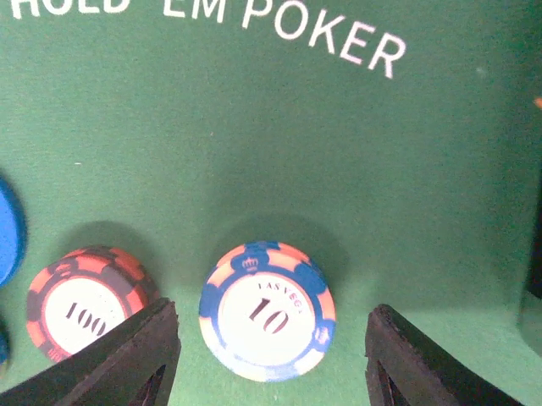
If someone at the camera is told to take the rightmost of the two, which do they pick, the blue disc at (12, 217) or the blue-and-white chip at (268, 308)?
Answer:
the blue-and-white chip
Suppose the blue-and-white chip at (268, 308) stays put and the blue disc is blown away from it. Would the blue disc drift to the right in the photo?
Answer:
no
